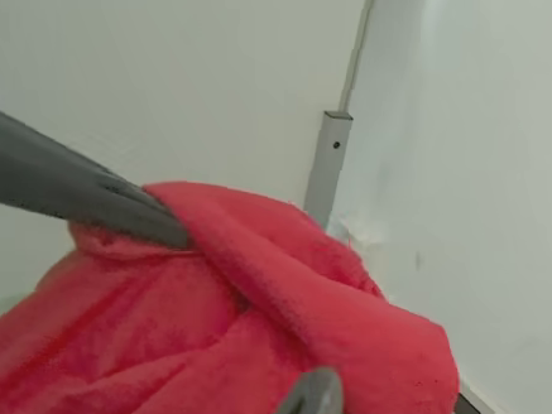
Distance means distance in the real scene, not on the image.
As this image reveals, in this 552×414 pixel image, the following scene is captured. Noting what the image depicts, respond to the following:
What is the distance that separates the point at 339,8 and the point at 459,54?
148 mm

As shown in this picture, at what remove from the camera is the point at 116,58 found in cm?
71.3

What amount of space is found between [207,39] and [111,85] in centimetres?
10.8

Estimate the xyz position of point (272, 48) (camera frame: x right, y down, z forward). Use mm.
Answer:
(1, -172, 774)

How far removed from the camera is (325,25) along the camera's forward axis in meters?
0.787

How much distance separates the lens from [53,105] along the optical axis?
69.9 cm

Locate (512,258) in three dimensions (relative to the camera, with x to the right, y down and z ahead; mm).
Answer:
(267, 51, 695)

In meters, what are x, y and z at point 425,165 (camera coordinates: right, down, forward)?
(0.191, -0.058, 0.833)

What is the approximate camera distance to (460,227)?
2.529 feet

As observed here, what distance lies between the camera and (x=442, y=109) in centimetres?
80.4

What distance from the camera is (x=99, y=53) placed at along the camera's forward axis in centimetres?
70.3

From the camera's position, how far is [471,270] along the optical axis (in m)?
0.756

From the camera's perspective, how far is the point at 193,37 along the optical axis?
738 mm

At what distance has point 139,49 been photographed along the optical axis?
72.0cm
